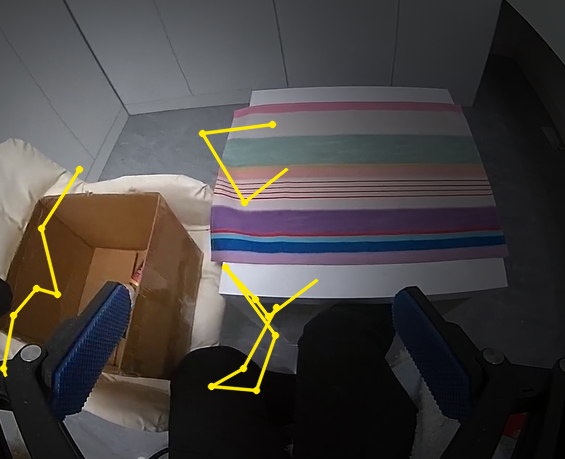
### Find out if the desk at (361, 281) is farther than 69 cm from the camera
No.

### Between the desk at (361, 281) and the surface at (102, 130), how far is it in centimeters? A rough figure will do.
Measured in 3D, the distance from the surface at (102, 130) to the desk at (361, 281) is 139 cm.

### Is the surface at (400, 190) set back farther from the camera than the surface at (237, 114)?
No.

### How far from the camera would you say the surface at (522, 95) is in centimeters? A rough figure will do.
The camera sees the surface at (522, 95) at a depth of 127 cm.

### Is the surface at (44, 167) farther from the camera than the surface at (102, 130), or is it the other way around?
Of the two, the surface at (44, 167) and the surface at (102, 130), the farther is the surface at (102, 130).

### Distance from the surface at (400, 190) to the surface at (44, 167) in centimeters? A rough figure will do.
Going straight from the surface at (44, 167) to the surface at (400, 190) covers 78 cm.

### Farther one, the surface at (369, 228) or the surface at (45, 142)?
Checking the surface at (369, 228) against the surface at (45, 142), the farther from the camera turns out to be the surface at (45, 142).

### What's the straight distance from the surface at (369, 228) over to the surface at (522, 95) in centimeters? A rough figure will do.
The surface at (369, 228) and the surface at (522, 95) are 155 cm apart.

